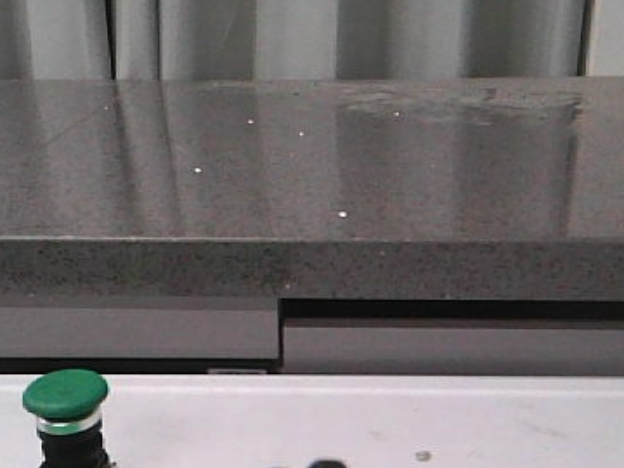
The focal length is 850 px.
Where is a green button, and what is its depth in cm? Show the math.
Position in the image: (66, 394)
Endpoints: (23, 395), (106, 395)
Apparent size = 106 - 23 = 83 px
Actual size: about 3.7 cm
Distance from the camera = focal length * actual size / apparent size = 850 * 3.7 / 83 = 37.9 cm
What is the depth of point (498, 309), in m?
0.546
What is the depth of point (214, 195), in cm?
60.2
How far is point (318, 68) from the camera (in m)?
0.969
